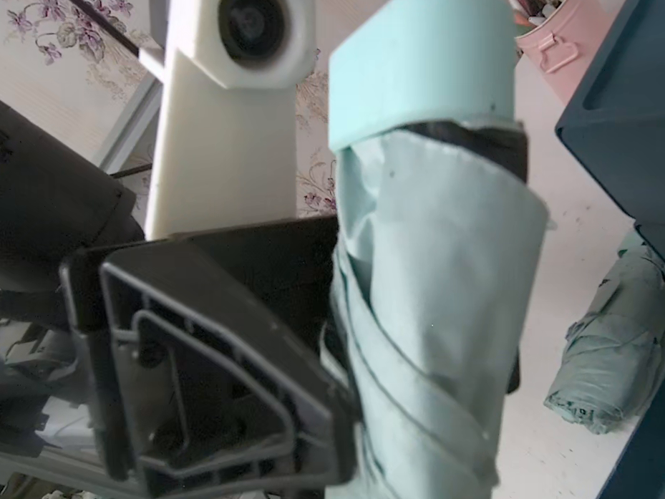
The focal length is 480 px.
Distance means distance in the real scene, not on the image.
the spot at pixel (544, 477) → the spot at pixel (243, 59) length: 36 centimetres
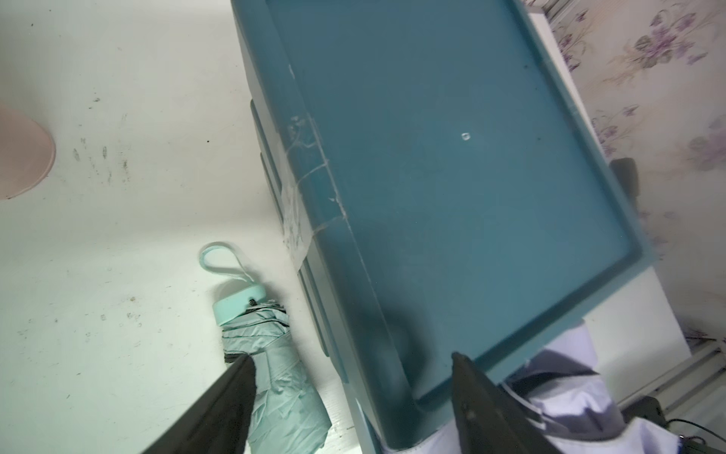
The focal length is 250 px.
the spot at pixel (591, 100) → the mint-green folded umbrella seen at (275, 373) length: 83 centimetres
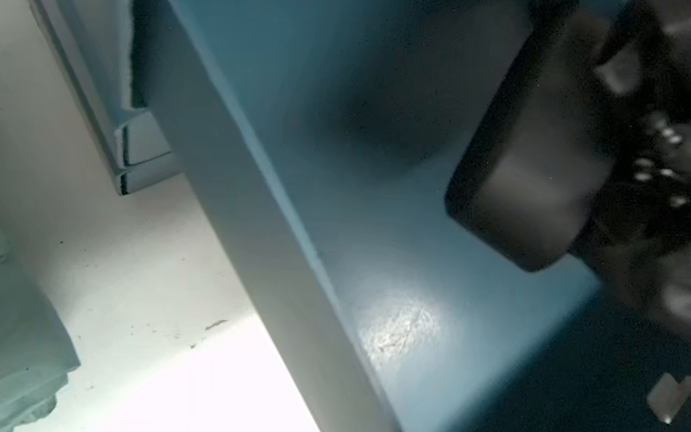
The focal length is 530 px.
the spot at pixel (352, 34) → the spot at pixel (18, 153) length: 19 centimetres
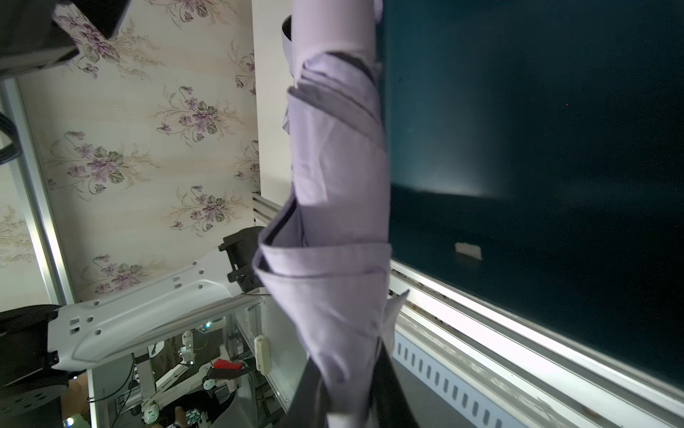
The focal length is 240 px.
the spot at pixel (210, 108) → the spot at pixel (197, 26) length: 16 centimetres
